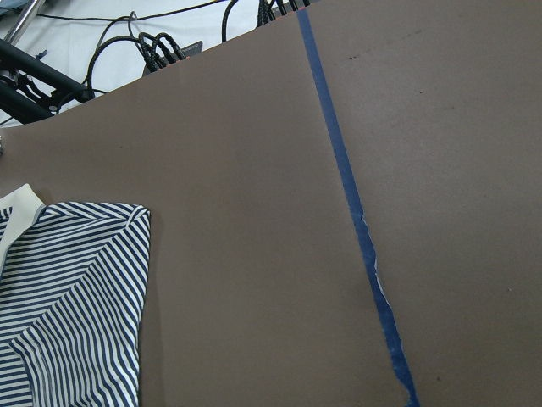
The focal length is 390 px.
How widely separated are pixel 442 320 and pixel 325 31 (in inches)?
10.84

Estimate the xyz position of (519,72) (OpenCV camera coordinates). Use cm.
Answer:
(19.4, -10.1, 30.5)

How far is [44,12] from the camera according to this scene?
722 mm

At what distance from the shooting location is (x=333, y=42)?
0.369 meters

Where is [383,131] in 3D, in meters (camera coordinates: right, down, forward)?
(0.093, -0.058, 0.326)

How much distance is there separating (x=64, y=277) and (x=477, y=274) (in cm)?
36.4

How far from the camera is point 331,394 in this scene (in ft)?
0.906

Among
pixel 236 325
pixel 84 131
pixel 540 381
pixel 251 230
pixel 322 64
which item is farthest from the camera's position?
pixel 84 131

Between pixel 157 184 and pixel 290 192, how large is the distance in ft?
0.452

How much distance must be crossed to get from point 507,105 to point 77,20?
0.695m

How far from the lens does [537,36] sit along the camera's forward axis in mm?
309

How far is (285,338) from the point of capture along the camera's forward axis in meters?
0.299

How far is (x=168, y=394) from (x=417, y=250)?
0.742 ft

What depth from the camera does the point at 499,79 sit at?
0.308m

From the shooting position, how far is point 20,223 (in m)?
0.408

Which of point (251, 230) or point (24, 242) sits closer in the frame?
point (251, 230)

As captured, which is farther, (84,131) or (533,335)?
(84,131)

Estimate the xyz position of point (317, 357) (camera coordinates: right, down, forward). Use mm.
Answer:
(34, 114, 287)

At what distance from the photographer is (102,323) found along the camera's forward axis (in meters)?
0.352

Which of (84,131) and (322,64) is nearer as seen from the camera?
(322,64)

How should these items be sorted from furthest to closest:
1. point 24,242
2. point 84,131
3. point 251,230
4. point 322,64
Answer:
point 84,131, point 24,242, point 322,64, point 251,230

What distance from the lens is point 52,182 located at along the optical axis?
1.416ft

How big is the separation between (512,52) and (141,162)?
13.64 inches
